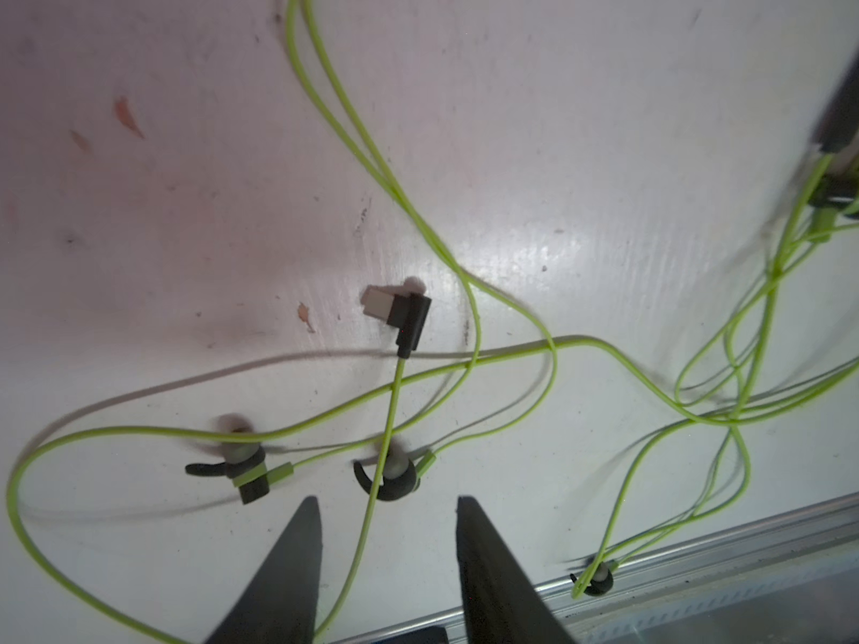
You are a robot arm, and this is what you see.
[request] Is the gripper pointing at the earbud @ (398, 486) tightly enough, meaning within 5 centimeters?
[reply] Yes.
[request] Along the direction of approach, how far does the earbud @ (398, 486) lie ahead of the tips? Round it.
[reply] 4 centimeters.
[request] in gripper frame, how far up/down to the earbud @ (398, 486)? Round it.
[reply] Down: 4 centimeters.
